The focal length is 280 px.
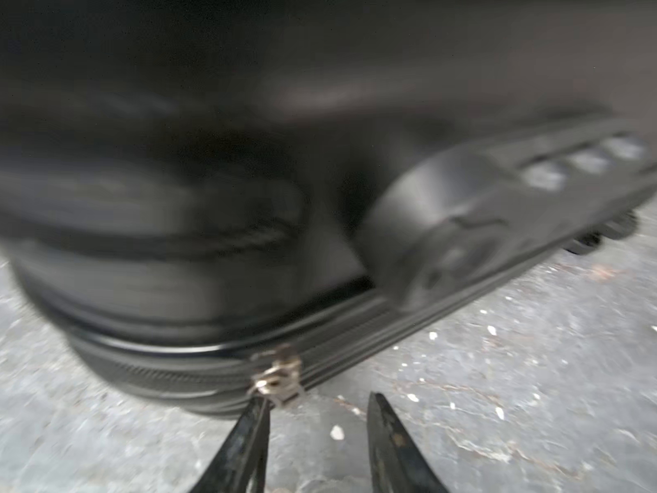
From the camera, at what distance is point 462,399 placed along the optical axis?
190 millimetres

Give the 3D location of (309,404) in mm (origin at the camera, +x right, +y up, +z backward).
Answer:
(-12, -94, -176)

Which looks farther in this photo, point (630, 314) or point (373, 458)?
point (630, 314)

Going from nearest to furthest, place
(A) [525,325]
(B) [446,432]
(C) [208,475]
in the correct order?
(C) [208,475], (B) [446,432], (A) [525,325]

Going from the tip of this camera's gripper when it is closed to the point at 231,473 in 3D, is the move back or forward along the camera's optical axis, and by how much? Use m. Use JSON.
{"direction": "back", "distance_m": 0.034}

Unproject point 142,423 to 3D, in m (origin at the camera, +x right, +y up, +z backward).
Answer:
(-0.109, -0.097, -0.160)

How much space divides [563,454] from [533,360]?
0.055 m

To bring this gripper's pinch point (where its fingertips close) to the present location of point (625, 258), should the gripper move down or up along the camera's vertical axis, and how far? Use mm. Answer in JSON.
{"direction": "up", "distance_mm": 39}

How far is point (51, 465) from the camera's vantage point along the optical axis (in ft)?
0.476

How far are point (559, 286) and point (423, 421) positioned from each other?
18.4 centimetres

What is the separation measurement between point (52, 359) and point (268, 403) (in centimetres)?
18.0

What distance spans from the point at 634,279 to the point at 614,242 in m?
0.045

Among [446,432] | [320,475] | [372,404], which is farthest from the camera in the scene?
[446,432]

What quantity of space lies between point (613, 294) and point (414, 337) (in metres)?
0.206

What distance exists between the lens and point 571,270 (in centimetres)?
27.0

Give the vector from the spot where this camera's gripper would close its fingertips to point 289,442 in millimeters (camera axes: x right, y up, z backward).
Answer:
(-22, -57, -68)

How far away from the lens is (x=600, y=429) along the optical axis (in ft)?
0.623

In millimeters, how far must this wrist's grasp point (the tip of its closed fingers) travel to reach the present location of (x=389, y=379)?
110

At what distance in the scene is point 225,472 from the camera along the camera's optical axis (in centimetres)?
6.1

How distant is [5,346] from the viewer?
0.574ft

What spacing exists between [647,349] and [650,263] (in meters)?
0.109

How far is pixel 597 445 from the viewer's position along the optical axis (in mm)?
184

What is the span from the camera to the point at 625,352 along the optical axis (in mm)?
226

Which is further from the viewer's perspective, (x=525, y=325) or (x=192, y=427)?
(x=525, y=325)

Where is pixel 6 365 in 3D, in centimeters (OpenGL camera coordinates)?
(-20.1, -6.9, -16.9)

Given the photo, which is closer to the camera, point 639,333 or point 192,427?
point 192,427

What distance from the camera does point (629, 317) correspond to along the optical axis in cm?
24.6
